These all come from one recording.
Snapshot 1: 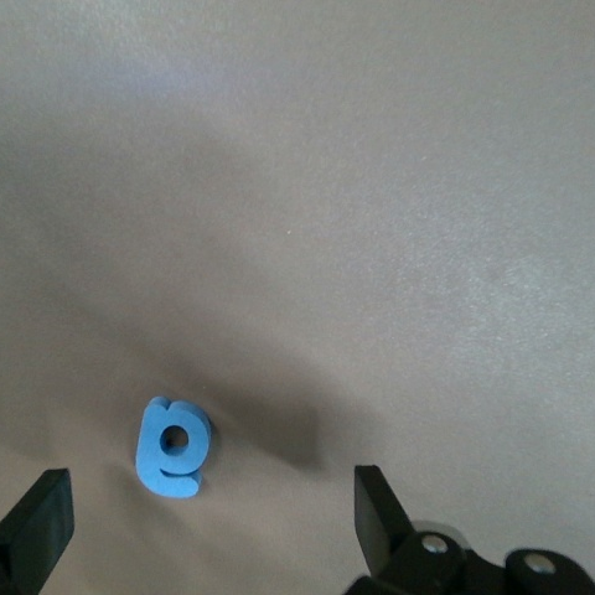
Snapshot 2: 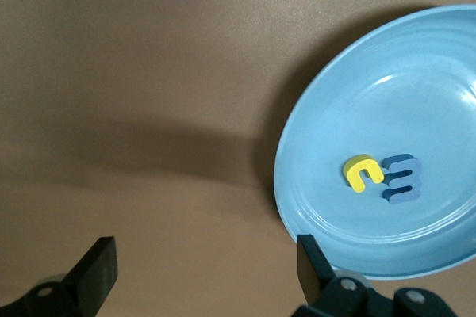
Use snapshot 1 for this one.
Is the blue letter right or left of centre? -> left
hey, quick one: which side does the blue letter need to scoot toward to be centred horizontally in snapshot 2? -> left
